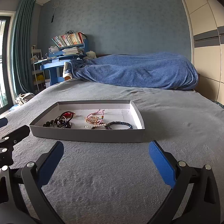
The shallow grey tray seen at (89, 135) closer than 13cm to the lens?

No.

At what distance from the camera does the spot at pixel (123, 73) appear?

The camera is 93.5cm from the spot at pixel (123, 73).

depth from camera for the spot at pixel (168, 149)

Somewhere near 20.4cm.

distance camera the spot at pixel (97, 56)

161.3cm from the camera.

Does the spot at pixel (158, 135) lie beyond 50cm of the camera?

No.

